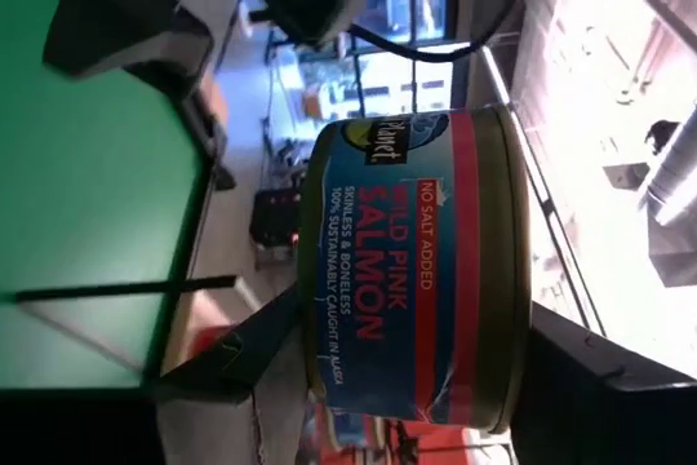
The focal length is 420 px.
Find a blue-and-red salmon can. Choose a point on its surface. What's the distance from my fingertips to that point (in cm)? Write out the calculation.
Where the fingertips would meet: at (404, 301), depth ≈ 10.9 cm
Blue-and-red salmon can: at (413, 252), depth ≈ 8.0 cm
Ahead = object depth − fingertip depth = 8.0 − 10.9 = -2.9 cm
Right of the fingertips ≈ -0.1 cm
Down from the fingertips ≈ -1.4 cm
Straight-line distance = √(ahead² + right² + down²) = √((-2.9)² + (-0.1)² + (-1.4)²) = 3.2 cm
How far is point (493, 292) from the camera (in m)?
0.078
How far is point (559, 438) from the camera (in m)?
0.069
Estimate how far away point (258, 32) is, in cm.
374.7
